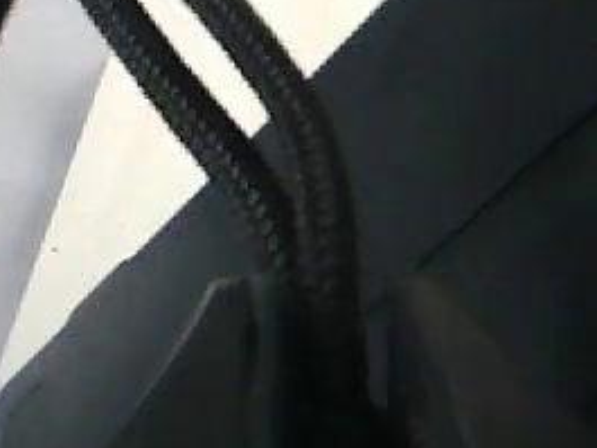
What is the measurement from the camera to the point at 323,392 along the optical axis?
0.115 metres

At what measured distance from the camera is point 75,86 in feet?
1.437

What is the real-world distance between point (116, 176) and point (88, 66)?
0.057 meters

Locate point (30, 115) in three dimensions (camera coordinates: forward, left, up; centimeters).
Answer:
(42.9, 10.3, 4.2)

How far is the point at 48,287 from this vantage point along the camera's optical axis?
0.424 meters

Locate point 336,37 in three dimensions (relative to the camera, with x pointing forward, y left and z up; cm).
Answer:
(32.8, -1.1, 5.6)

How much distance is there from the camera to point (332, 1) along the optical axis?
0.336m

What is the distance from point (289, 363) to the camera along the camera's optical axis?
115mm

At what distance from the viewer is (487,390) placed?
9.1 centimetres

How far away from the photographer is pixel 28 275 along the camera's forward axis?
43.7 centimetres

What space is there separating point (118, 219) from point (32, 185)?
0.054 meters

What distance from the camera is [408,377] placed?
0.097m

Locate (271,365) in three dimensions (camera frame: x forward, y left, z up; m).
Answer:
(0.097, 0.002, -0.012)

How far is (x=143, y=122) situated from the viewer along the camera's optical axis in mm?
406
